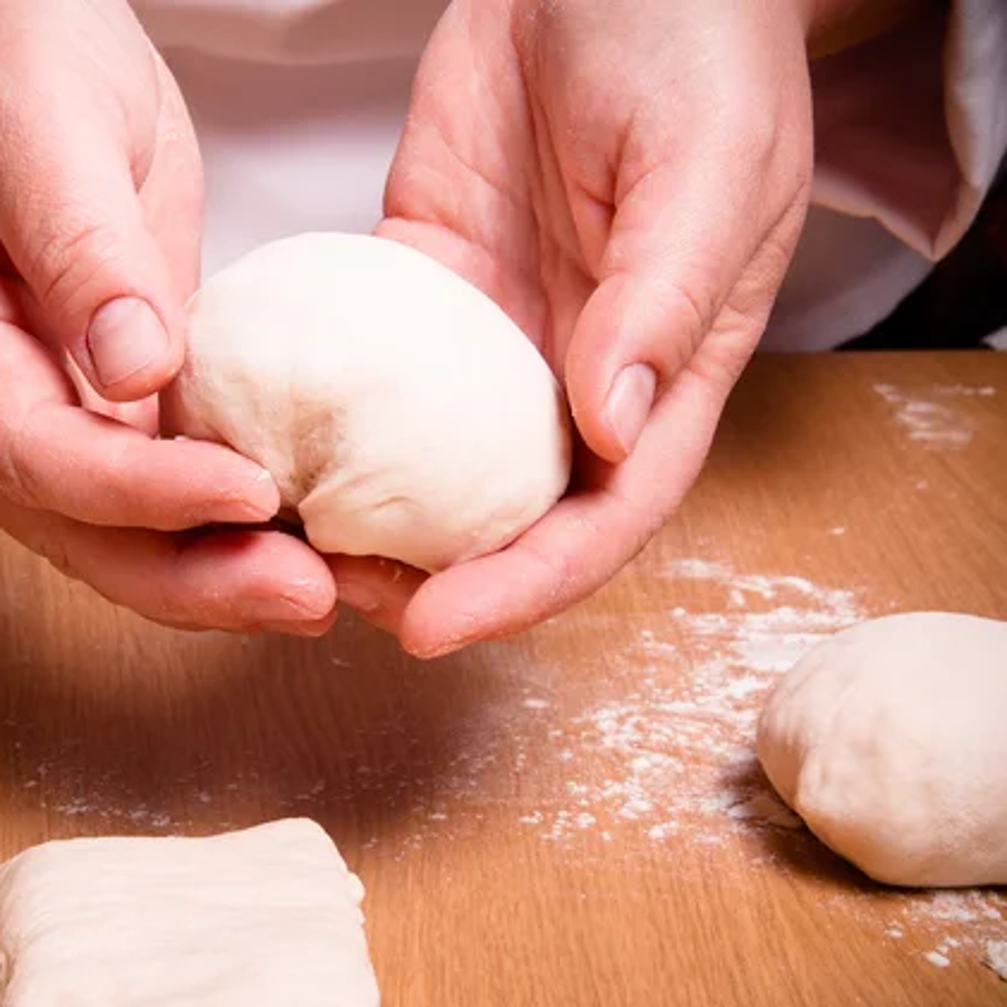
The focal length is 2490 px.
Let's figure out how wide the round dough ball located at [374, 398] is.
7.2 centimeters.

